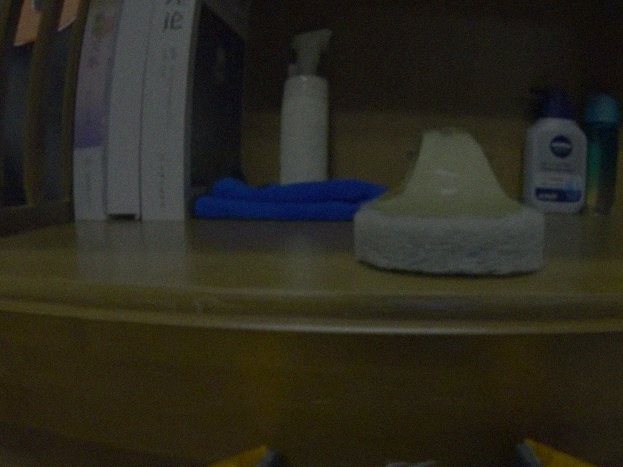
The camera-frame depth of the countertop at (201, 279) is 15.7 cm.
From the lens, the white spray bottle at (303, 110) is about 43.2 cm away.
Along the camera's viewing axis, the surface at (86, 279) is 15.6 cm out.
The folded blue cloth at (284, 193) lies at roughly 35.0 cm from the camera.
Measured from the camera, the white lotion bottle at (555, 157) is 41.0 cm away.
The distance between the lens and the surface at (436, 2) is 44.3 cm.
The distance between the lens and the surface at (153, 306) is 14.4 cm.
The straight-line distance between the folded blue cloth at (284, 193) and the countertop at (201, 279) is 20.0 cm.
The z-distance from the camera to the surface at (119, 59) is 33.8 cm.
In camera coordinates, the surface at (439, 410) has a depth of 12.9 cm.
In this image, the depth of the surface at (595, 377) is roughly 12.1 cm.
